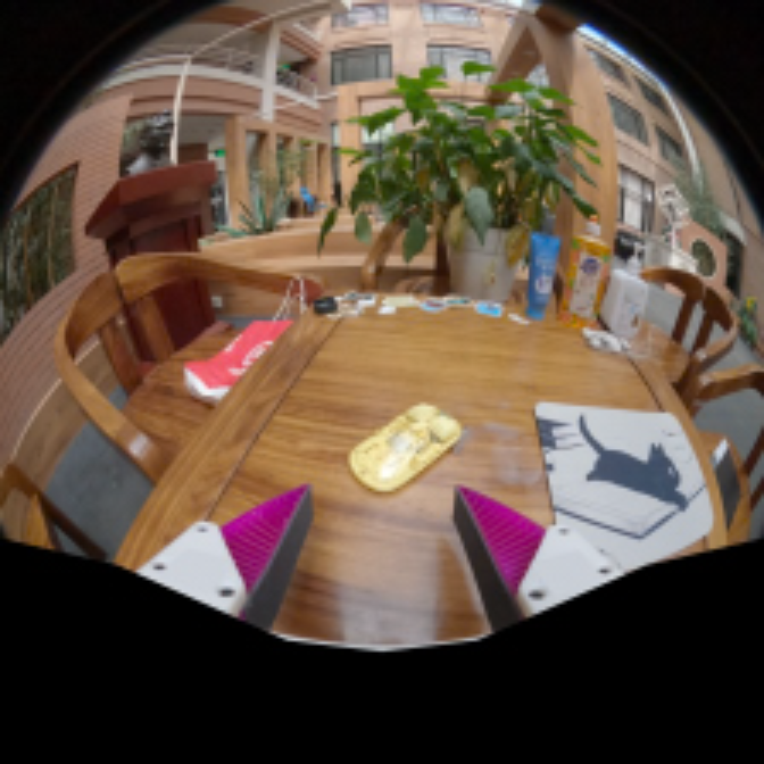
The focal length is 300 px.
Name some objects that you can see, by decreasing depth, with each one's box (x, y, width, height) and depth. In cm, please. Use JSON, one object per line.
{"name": "wooden chair", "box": [362, 222, 88, 71], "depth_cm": 97.1}
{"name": "green potted plant", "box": [341, 68, 259, 232], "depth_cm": 78.0}
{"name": "red and white bag", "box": [184, 321, 109, 81], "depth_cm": 54.3}
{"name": "blue bottle", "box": [525, 232, 34, 89], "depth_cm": 42.5}
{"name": "orange liquid bottle", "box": [559, 215, 52, 112], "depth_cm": 40.9}
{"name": "white bottle", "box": [600, 256, 48, 82], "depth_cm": 40.6}

